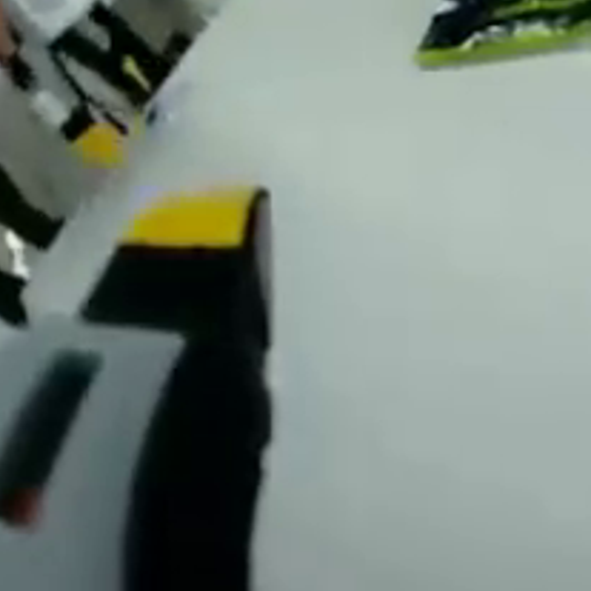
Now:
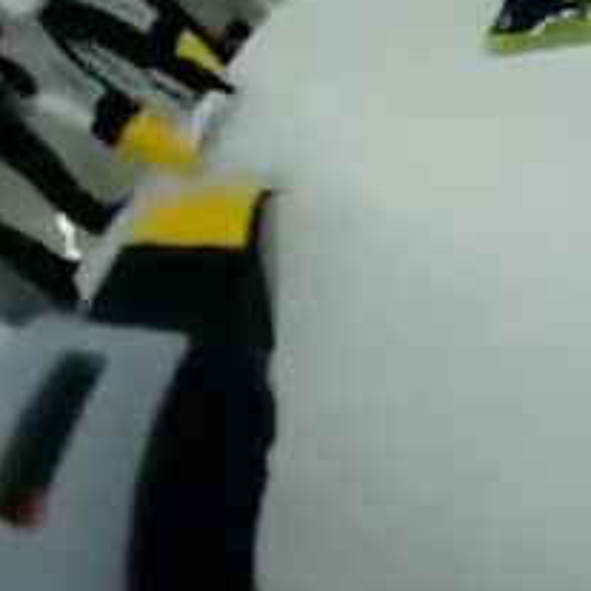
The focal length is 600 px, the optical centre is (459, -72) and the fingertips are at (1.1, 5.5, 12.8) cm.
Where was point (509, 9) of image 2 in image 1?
[438, 26]
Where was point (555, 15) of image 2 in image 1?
[483, 32]
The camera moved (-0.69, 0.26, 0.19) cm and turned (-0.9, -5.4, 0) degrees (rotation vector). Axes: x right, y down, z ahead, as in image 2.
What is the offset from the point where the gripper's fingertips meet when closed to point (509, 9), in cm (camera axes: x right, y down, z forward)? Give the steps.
Match in image 1: (438, 26)
Lens distortion: too large to triangulate
Depth ≈ 33.4 cm
Right of the camera = (x − centre x) × depth / focal length = (509 − 459) × 33.4 / 600 = 2.8 cm
Down from the camera = (y − centre y) × depth / focal length = (9 − (-72)) × 33.4 / 600 = 4.5 cm
Offset = (right, down, depth) − fingertips = (2.8, 4.5, 33.4) − (1.1, 5.5, 12.8) = (1.7, -1.0, 20.6) cm
Would closing now pinch that exact spot? no
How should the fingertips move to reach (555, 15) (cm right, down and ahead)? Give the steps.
Match in image 1: (483, 32)
Lens distortion: too large to triangulate
Depth ≈ 30.3 cm
Right of the camera = (x − centre x) × depth / focal length = (555 − 459) × 30.3 / 600 = 4.8 cm
Down from the camera = (y − centre y) × depth / focal length = (15 − (-72)) × 30.3 / 600 = 4.4 cm
Offset = (right, down, depth) − fingertips = (4.8, 4.4, 30.3) − (1.1, 5.5, 12.8) = (3.7, -1.1, 17.5) cm
Would closing now pinch that exact spot? no
